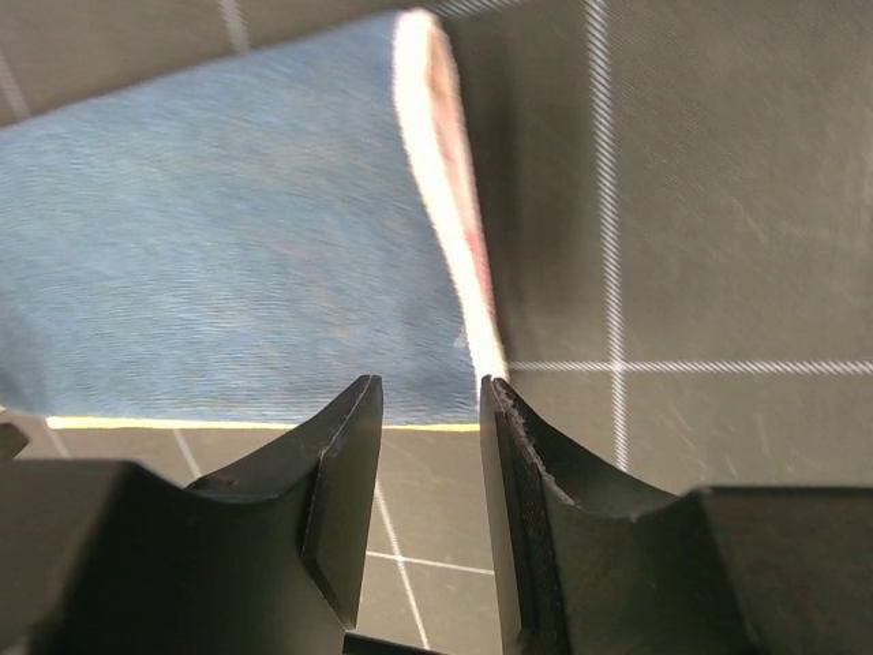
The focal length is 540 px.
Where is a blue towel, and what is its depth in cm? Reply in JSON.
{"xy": [240, 235], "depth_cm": 17.7}
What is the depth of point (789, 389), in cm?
15.6
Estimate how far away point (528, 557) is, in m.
0.077
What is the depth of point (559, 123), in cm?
14.3
